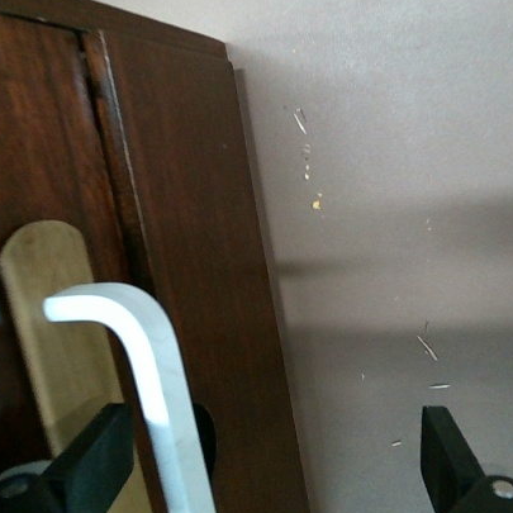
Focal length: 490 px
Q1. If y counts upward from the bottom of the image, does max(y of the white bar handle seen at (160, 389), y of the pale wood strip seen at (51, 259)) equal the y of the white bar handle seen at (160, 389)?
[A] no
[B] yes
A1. [A]

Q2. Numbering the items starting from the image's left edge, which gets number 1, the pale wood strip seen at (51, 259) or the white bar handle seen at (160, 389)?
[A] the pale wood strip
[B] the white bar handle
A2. [A]

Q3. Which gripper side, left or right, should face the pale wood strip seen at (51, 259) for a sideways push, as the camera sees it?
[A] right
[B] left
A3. [B]

